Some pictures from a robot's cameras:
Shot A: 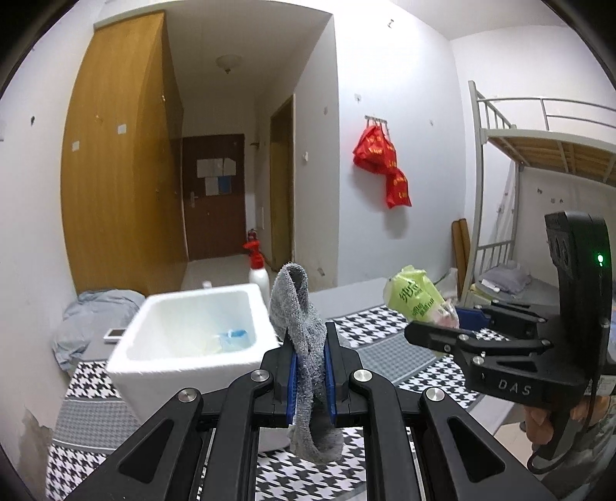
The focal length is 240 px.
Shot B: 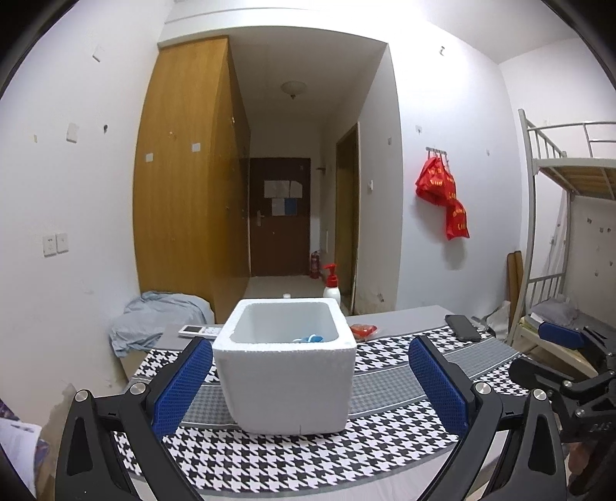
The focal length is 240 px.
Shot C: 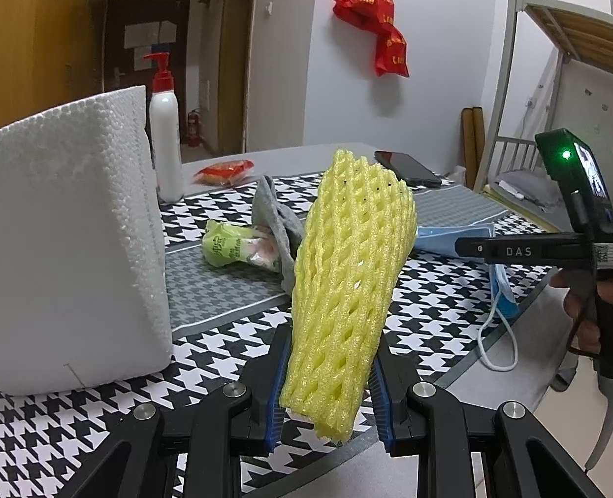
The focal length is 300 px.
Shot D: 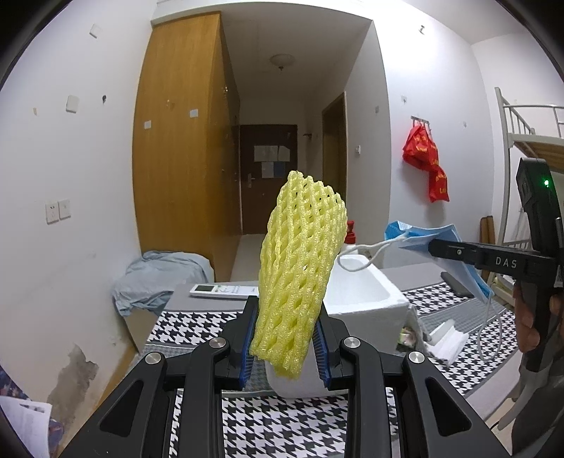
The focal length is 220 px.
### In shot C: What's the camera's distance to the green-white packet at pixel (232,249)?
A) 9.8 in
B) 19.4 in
A)

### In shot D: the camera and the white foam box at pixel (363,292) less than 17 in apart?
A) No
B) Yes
B)

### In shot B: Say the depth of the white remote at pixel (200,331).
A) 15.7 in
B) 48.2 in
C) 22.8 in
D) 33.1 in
C)

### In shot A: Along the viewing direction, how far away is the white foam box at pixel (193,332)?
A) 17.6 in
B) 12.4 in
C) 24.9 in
B)

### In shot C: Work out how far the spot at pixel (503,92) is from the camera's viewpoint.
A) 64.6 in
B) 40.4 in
B)

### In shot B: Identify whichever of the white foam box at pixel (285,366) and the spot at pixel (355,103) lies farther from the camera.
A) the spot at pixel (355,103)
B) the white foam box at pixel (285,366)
A)

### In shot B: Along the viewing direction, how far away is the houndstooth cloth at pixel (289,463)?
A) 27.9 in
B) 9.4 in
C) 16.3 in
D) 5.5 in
B)

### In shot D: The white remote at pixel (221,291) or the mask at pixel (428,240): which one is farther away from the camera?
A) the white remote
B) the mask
A)

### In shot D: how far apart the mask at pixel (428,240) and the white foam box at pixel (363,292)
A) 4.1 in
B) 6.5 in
B)

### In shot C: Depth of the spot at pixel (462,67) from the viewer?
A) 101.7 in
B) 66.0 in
B)

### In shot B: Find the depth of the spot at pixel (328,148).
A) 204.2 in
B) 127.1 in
B)

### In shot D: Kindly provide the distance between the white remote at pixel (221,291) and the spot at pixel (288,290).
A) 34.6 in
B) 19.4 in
B)

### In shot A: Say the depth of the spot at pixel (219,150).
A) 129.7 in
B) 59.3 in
A)

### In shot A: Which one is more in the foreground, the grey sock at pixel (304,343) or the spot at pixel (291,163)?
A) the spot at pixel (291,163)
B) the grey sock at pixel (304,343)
B)

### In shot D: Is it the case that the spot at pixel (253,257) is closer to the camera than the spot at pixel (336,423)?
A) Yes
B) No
B)

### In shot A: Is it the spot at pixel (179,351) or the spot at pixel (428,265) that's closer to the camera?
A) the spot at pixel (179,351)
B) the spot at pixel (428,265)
A)

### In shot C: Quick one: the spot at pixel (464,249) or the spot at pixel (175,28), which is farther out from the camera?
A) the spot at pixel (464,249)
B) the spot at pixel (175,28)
B)

